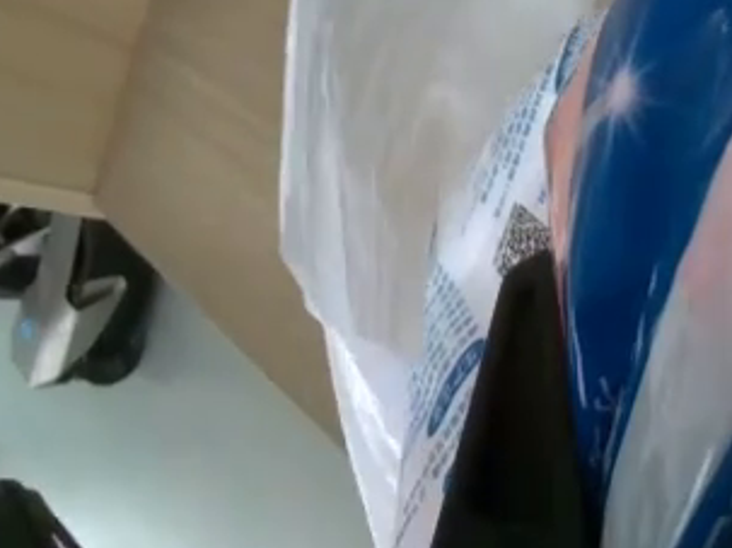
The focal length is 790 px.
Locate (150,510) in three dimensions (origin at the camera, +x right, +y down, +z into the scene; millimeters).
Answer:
(-481, 542, 1874)

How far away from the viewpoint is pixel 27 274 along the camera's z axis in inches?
75.92

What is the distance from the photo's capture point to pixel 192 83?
559 mm

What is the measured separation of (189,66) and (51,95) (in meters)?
0.112

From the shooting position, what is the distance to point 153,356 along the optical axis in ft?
6.415

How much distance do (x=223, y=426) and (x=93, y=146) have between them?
3.889 ft

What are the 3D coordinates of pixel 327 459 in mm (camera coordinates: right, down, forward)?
(-69, 354, 1517)

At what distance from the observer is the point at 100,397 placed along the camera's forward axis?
2094 millimetres

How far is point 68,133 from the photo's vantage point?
626 millimetres

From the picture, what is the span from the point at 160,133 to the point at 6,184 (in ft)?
0.413

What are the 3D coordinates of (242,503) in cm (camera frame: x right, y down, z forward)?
(-24.7, 47.3, 166.3)

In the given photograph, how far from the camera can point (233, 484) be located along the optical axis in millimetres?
1696

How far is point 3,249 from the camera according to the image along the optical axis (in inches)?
77.51

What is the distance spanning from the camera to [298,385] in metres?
0.456

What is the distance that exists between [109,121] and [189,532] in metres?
1.331

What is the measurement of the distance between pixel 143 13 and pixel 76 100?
7.9cm

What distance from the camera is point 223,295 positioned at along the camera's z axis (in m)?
0.514

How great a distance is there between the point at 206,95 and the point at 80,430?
70.21 inches
